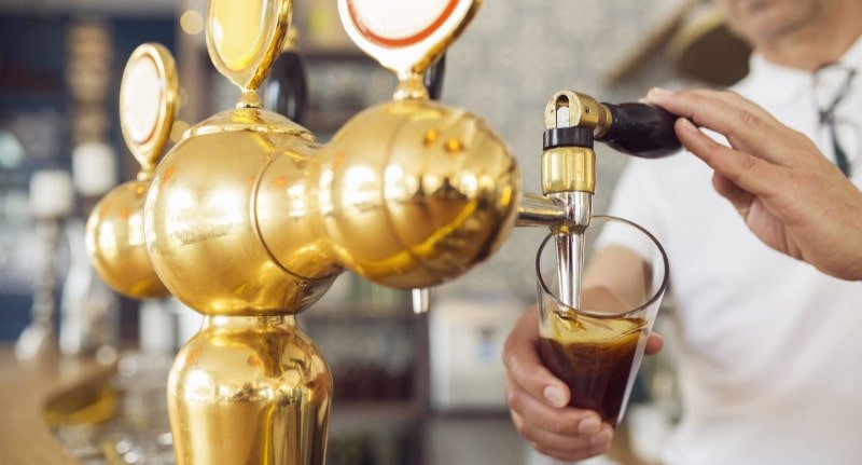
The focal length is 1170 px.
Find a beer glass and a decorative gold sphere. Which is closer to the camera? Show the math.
Beer glass: at (600, 313), depth ≈ 85.4 cm
Decorative gold sphere: at (237, 218), depth ≈ 72.8 cm
Comparison: 72.8 < 85.4
Answer: decorative gold sphere
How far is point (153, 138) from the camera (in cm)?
91.6
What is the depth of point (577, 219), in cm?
79.0
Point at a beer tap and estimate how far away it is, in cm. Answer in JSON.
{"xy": [581, 168], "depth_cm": 79.5}
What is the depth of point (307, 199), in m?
0.698
